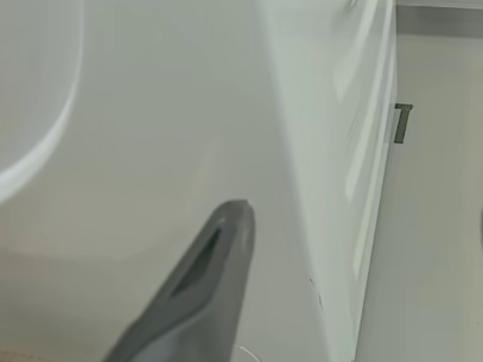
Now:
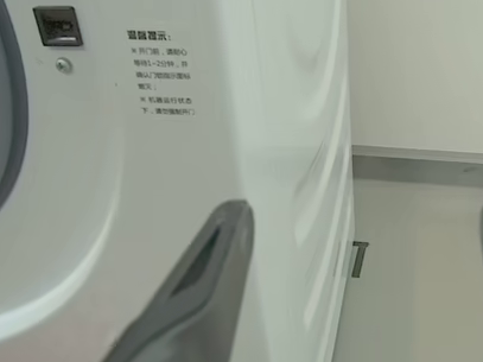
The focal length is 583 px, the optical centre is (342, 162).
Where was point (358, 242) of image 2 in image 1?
[402, 105]
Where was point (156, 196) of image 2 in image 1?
[137, 16]
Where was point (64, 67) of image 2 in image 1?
out of view
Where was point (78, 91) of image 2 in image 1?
out of view
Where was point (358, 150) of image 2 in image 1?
out of view
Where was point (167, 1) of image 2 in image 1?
out of view
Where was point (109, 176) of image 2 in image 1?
out of view
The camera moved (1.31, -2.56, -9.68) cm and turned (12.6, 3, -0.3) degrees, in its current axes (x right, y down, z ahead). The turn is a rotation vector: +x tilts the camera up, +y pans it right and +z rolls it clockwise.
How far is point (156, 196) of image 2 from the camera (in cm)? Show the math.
Same point in image 1: (137, 16)
Lens distortion: small
Without the rotation = (137, 16) rotated by (-12.6, -3, 0.3) degrees = (109, 145)
Parallax in y = 145 − 196 = -51 px
Pixels from centre = 145 − 162 = -17 px
Depth = (focal length × move down − pixels from centre × move ahead) ÷ parallax = (583 × (-2.56) − (-17) × (-9.68)) ÷ (-51) = (-1492.48 − 164.56) ÷ (-51) = -1657.04 ÷ (-51) = 32.5 cm
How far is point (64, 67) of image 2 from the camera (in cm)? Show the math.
Same point in image 1: out of view, so can't triangulate
Depth by eye ≈ 30.3 cm
